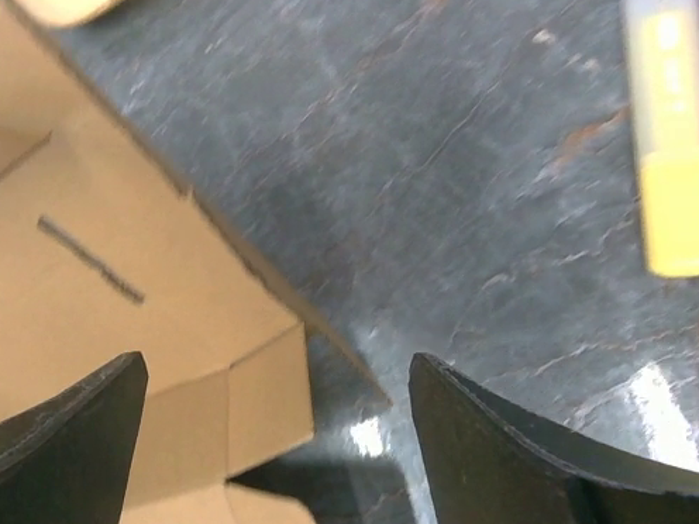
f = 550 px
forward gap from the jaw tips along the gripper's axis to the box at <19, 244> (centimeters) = 8.0
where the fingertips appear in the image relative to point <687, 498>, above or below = above
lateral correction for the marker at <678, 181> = right
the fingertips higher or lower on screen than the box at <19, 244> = lower
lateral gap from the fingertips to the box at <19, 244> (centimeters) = left by 10.7
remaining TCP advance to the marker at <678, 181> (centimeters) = 7.5
